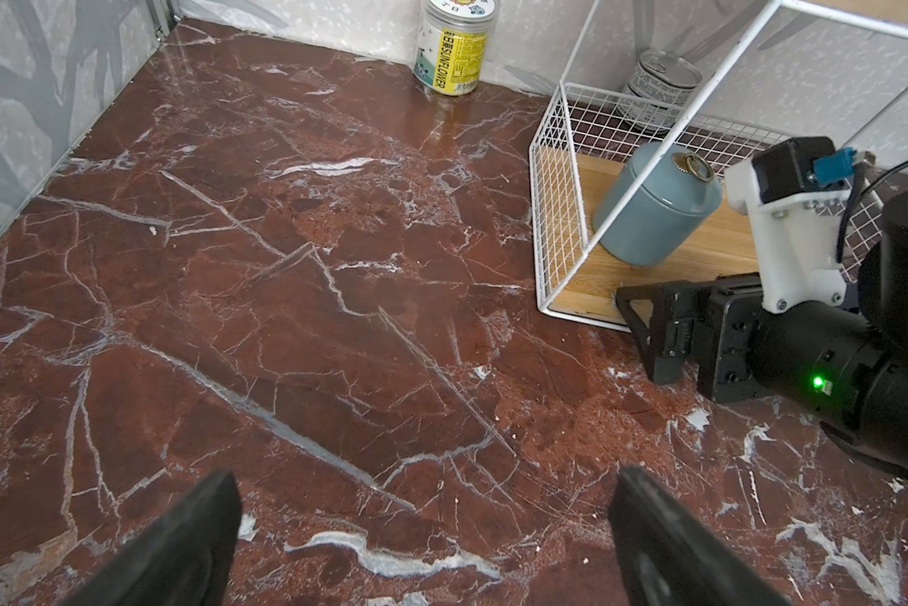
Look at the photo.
Query: What is the Euclidean distance from the gripper fingertips to the small blue canister at x=676, y=200? In m, please. Round it.
Result: 0.30
